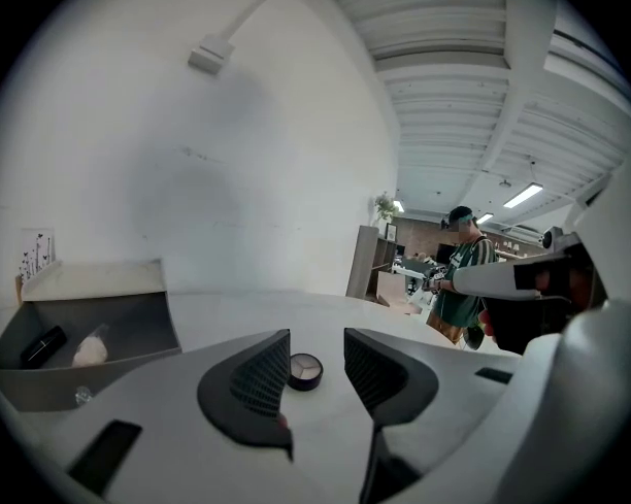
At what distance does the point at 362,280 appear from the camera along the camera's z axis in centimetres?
96.4

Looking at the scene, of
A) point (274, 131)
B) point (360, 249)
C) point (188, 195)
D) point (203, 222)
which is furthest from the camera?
point (360, 249)

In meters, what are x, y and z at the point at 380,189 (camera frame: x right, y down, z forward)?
(0.550, -0.534, 1.209)

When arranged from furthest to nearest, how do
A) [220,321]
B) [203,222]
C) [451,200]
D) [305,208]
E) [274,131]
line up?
1. [451,200]
2. [305,208]
3. [274,131]
4. [203,222]
5. [220,321]

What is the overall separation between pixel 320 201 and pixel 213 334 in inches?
22.47

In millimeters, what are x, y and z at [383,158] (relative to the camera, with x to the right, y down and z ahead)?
(568, -800, 1149)

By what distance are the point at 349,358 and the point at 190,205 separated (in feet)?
1.291

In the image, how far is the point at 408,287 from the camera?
326.3cm

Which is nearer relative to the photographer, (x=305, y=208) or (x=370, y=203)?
(x=305, y=208)

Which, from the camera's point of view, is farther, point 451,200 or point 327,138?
point 451,200

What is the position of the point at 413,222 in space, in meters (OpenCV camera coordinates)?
(3.082, -0.951, 4.371)

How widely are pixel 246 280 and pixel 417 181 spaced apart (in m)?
3.732

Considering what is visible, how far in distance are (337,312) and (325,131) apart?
67.7 centimetres

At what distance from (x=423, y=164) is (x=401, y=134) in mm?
937

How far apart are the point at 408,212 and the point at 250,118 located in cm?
489.7

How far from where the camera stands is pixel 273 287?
52.2cm

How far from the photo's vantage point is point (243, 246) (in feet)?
1.345

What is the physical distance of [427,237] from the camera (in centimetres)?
404.9

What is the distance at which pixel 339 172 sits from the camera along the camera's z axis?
2.284 ft

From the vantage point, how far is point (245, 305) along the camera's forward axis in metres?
0.321

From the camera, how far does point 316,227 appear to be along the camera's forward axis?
0.638 metres

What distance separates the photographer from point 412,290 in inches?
126.17

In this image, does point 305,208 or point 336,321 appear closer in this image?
point 336,321
